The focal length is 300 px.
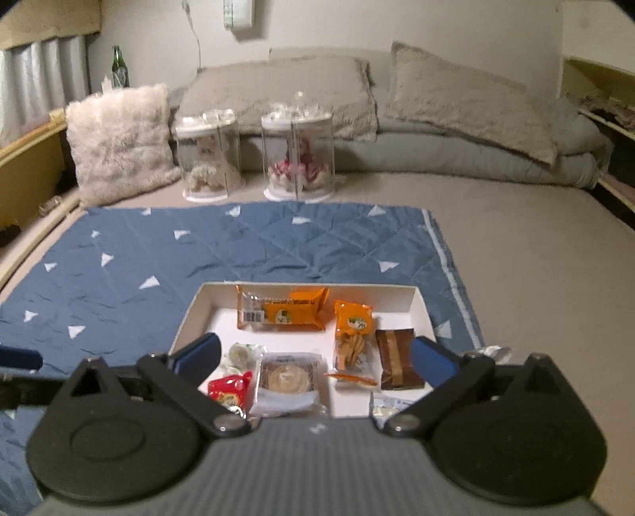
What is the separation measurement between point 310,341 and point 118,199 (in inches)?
30.57

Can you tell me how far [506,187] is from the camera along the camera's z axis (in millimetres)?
851

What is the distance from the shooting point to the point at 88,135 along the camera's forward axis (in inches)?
24.33

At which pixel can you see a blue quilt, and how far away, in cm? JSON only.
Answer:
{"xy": [199, 254], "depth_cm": 54.9}

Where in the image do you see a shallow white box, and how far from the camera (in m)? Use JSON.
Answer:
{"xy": [421, 308], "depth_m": 0.382}

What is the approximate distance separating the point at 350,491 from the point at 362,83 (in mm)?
1141

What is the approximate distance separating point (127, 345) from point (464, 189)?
95.4 centimetres

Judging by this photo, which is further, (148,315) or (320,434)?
(148,315)

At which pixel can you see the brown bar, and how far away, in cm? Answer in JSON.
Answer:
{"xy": [397, 357], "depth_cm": 35.2}

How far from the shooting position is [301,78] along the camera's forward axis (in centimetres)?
88.8

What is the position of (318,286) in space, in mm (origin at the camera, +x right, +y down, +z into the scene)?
(1, 23, 412)

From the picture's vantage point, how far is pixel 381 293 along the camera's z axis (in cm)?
41.4

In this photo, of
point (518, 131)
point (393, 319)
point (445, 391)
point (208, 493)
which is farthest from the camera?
point (518, 131)

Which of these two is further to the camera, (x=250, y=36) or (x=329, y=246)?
(x=250, y=36)

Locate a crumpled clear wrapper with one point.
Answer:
(492, 351)

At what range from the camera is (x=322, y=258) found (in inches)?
21.01

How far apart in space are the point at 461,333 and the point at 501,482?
408 mm

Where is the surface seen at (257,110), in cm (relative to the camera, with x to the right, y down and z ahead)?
(-19.3, -50.9, 83.3)

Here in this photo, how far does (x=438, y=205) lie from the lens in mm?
733

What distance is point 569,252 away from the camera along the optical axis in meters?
0.564

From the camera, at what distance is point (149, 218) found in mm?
661
